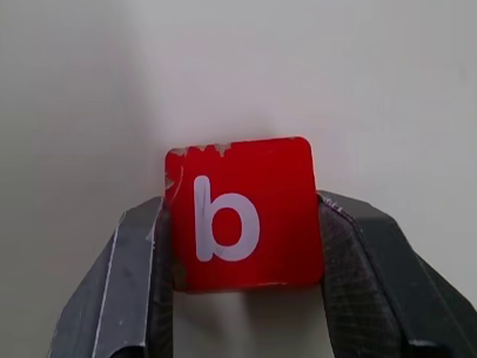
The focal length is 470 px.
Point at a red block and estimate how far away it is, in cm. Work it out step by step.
Location: (240, 197)
Opposite edges: (236, 144), (250, 287)
Size in the image = √((250 − 236)² + (287 − 144)²) = 144 px
Real size ≈ 3.0 cm
Depth = focal length × real size ÷ size in the image = 470 × 3.0 ÷ 144 = 9.8 cm
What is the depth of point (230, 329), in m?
0.099
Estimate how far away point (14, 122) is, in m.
0.117
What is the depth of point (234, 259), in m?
0.093
